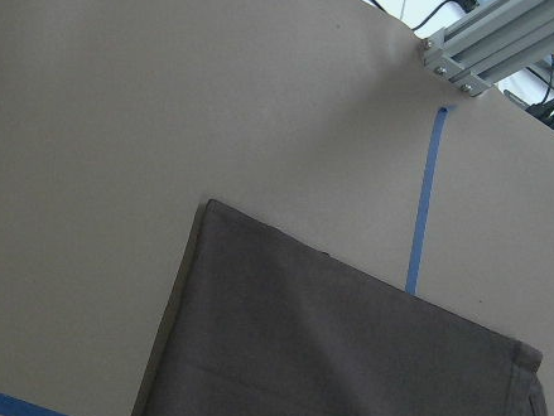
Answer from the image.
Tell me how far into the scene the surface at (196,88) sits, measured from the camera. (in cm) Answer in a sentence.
The z-distance from the camera to the surface at (196,88) is 41.6 centimetres.
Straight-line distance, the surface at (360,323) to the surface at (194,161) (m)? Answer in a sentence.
The Euclidean distance from the surface at (360,323) to the surface at (194,161) measures 0.168 metres.
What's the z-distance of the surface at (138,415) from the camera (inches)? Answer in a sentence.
The depth of the surface at (138,415) is 13.3 inches.
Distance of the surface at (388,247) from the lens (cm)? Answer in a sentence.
The surface at (388,247) has a depth from the camera of 46.8 centimetres.
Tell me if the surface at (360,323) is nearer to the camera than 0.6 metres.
yes
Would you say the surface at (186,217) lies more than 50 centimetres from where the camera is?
no
